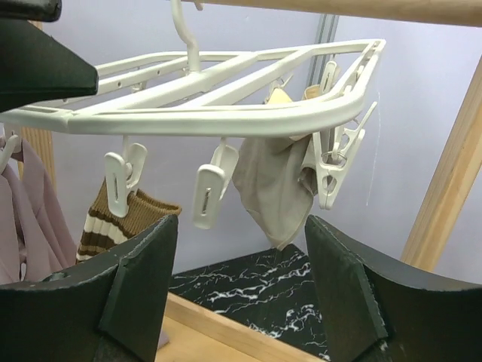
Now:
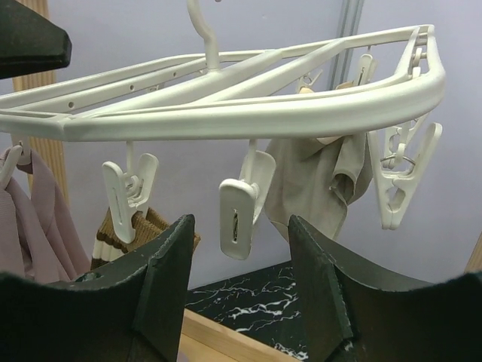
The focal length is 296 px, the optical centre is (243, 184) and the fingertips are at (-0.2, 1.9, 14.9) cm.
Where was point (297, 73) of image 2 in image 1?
[269, 78]
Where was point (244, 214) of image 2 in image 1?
[214, 192]
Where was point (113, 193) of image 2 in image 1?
[112, 177]
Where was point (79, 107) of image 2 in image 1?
[72, 102]
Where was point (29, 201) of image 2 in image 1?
[22, 187]
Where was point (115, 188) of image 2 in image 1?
[115, 174]
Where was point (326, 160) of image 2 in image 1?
[295, 155]
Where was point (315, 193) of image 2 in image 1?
[285, 184]
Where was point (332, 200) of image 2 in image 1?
[300, 191]
